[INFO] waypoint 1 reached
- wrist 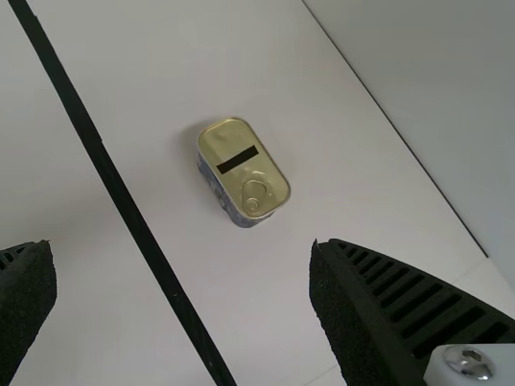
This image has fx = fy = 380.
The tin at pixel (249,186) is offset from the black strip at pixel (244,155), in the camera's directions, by 0.4 cm to the right, 3.0 cm down and 0.7 cm back.
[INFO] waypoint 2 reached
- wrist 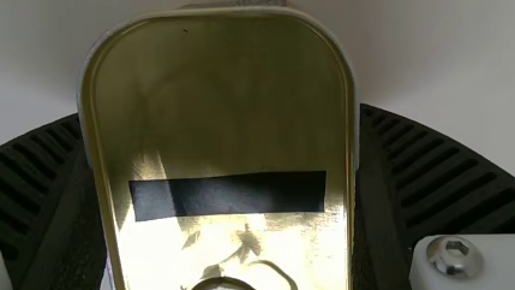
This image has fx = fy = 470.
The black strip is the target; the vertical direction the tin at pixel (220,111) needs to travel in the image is down.
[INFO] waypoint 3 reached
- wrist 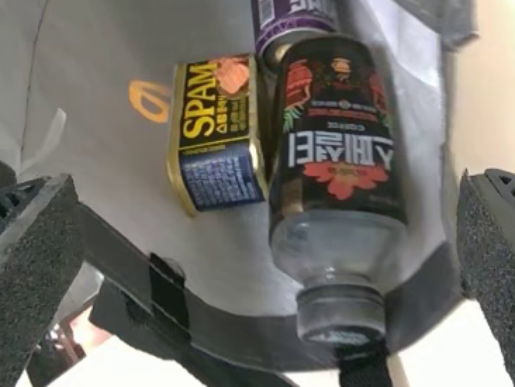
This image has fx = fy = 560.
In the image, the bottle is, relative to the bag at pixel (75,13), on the right.
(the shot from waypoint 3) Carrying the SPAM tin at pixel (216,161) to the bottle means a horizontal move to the right in the frame.
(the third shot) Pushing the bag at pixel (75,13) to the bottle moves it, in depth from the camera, closer
